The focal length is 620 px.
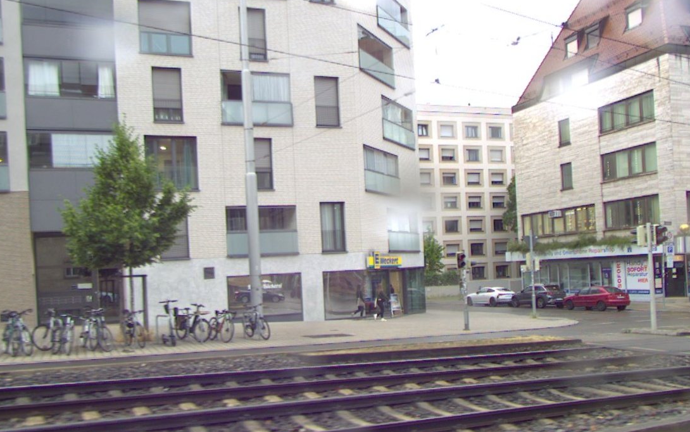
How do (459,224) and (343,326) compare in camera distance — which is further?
(459,224)

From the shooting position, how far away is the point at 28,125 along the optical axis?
24.7 metres

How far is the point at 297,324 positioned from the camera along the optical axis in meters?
23.0

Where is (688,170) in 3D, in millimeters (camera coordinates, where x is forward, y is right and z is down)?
(40707, 21006, -2614)

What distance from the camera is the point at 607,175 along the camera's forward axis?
1740 inches

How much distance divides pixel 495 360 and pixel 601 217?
35.1m

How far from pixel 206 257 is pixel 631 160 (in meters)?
29.7

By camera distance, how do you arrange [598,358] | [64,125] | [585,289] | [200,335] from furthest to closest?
[585,289] > [64,125] > [200,335] > [598,358]

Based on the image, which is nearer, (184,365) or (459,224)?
(184,365)

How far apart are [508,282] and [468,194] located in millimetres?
23567

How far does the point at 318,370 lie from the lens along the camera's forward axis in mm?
11326

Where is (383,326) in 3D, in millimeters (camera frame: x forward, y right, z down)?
(22424, 1344, 3829)

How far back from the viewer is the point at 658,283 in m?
41.6

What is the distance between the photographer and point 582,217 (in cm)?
4644

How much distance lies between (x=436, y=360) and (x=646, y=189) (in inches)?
1331

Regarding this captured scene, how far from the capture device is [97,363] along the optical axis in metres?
10.5

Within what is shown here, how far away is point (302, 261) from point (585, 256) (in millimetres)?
25632

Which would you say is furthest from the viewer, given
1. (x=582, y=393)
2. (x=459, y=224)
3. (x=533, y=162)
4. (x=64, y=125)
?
(x=459, y=224)

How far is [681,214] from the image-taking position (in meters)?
40.2

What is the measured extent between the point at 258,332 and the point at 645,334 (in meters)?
11.0

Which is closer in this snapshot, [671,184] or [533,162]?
[671,184]

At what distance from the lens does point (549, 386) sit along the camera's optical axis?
9830 mm

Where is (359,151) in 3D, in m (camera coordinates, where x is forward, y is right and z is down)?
(30.90, 0.66, -2.98)
